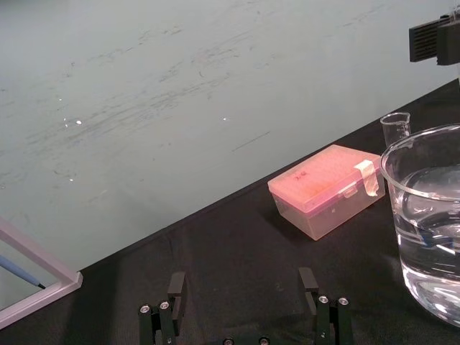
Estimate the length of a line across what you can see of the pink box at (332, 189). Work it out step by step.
Physical span ≈ 8.4 cm
Edge pixels: (313, 156), (349, 219)
Span in pixels = √((349 − 313)² + (219 − 156)²) = 73 px
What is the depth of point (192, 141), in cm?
67.3
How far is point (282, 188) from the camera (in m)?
0.314
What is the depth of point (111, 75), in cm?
56.2
